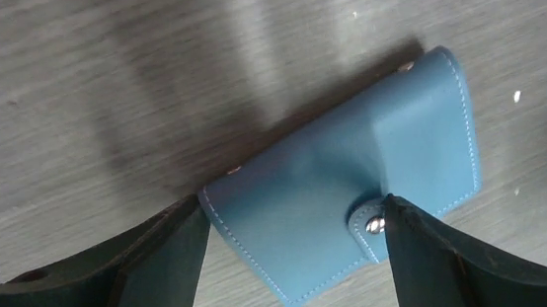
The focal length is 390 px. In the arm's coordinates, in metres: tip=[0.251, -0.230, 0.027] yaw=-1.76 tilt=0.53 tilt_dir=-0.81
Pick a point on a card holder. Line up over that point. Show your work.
Card holder: at (297, 211)
Spot straight below the gripper: (293, 202)
Offset right in the picture: about 0.000 m
Offset up in the picture: about -0.002 m
Picture right, in the arm's axes = (cos(yaw), sin(yaw)) = (cos(-1.76), sin(-1.76)) = (-0.188, -0.982)
Picture up, in the arm's axes = (-sin(yaw), cos(yaw)) = (0.982, -0.188)
Move = offset right * picture right + offset up * picture up = 0.000 * (-0.188, -0.982) + (-0.002) * (0.982, -0.188) = (-0.002, 0.000) m
New position = tip + move = (0.251, -0.230) + (-0.002, 0.000) = (0.249, -0.230) m
Length of the move = sqrt((-0.002)^2 + 0.000^2) = 0.002 m
Lined up before the move (within 0.02 m)? 0.002 < 0.02, so yes
